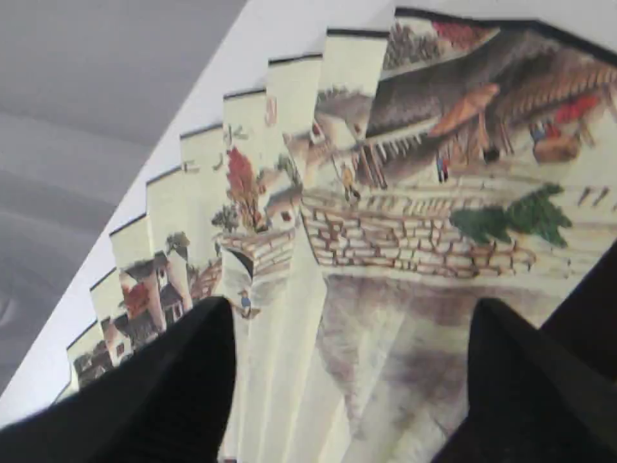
Is it more than 10 centimetres from the camera to pixel x=331, y=258?
Yes

Is it more than 40 centimetres from the camera to pixel x=598, y=95?
No

Is it more than 30 centimetres from the camera to pixel x=463, y=267?
No

Is it more than 300 centimetres from the camera to pixel x=28, y=218?
No

